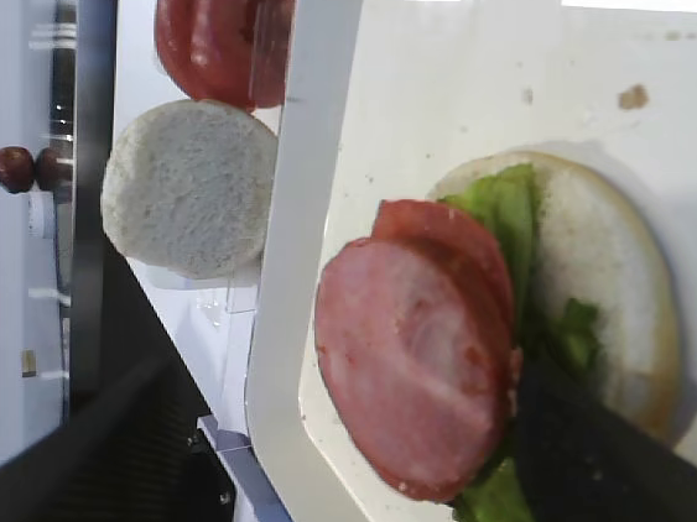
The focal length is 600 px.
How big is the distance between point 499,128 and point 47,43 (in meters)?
1.409

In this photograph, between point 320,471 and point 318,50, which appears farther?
point 320,471

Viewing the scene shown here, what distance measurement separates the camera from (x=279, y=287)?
0.898 ft

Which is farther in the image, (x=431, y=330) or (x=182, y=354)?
(x=182, y=354)

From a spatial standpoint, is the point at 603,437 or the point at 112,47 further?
the point at 112,47

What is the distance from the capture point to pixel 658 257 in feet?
0.432

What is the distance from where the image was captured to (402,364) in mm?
143

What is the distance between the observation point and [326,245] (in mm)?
268

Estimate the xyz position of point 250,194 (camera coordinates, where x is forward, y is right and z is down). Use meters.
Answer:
(0.287, -0.047, -0.032)

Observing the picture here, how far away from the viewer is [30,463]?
82 millimetres

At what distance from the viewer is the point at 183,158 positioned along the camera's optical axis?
26.4cm

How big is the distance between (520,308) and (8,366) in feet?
5.690

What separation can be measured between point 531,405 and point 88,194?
74.2 cm

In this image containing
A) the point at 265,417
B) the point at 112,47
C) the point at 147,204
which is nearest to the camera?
the point at 147,204

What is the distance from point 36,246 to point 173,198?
140.0 centimetres

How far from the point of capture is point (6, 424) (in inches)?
64.68

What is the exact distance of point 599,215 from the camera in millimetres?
135

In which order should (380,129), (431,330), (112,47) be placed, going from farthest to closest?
(112,47) > (380,129) > (431,330)

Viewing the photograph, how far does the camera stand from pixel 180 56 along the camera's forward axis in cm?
26.2

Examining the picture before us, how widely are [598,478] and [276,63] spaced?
21.4 centimetres

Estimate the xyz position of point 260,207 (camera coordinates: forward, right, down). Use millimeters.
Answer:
(292, -43, -26)

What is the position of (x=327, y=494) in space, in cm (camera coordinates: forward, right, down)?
(26.1, -0.9, 9.9)

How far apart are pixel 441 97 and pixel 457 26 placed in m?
0.022
